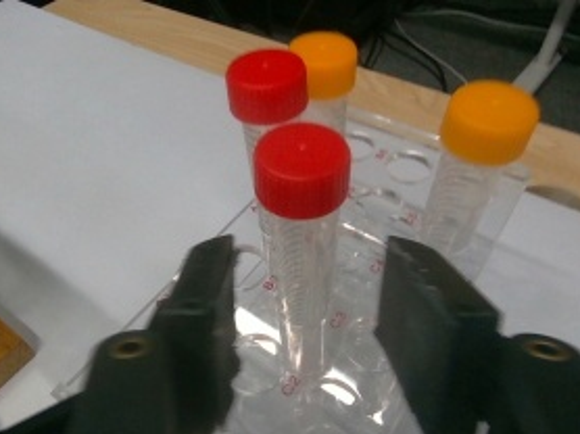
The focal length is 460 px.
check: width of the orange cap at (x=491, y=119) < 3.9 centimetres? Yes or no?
Yes
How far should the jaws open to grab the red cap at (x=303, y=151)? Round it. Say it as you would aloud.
Two centimetres
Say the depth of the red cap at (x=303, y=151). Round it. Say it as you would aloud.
Nine centimetres
